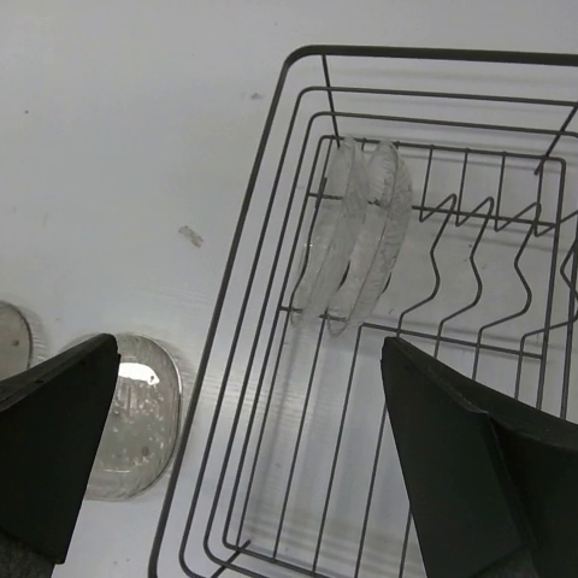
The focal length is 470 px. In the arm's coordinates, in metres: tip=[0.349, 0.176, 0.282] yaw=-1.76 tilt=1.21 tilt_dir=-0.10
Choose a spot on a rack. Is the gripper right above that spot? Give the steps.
Rack: pixel (515, 279)
Spot straight below the gripper: (334, 408)
Gap right in the image ≈ 0.153 m
Gap up in the image ≈ 0.101 m
Image right, in the arm's axes = (cos(yaw), sin(yaw)) = (cos(-1.76), sin(-1.76)) = (-0.188, -0.982)
Image up, in the arm's axes = (-sin(yaw), cos(yaw)) = (0.982, -0.188)
Move = gap right · image right + gap up · image up = 0.153 · (-0.188, -0.982) + 0.101 · (0.982, -0.188) = (0.070, -0.169) m
Goal = tip + move = (0.349, 0.176) + (0.070, -0.169) = (0.419, 0.007) m
Length of the move = √(0.070² + (-0.169)²) = 0.183 m
Lined up (within 0.02 m)? 0.183 ≥ 0.02, so no
